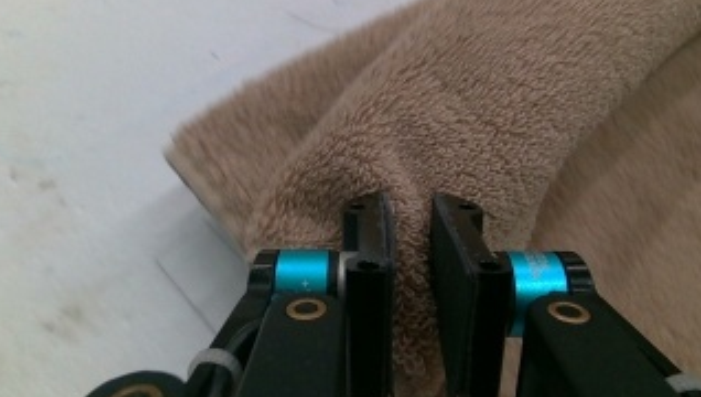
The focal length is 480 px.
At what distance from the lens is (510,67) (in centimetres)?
13.8

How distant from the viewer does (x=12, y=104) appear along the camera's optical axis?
0.19m

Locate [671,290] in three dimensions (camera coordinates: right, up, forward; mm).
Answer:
(96, -27, 140)

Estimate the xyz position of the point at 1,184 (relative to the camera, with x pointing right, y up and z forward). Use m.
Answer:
(-0.122, 0.005, 0.170)

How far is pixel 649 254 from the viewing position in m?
0.14

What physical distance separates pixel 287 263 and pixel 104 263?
0.311 feet

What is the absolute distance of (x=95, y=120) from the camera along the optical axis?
18.8 cm

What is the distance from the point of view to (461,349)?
0.08 m

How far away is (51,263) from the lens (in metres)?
0.15

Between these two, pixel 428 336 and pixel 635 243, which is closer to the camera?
pixel 428 336

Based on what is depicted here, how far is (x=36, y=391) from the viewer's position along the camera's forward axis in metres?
0.13

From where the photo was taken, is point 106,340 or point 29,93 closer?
point 106,340

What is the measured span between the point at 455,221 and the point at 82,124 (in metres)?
0.16

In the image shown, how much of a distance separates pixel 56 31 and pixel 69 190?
0.10 m

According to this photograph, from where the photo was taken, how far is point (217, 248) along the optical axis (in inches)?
5.98

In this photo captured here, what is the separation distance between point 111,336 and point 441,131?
0.355ft

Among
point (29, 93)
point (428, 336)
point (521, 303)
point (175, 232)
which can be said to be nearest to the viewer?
point (521, 303)
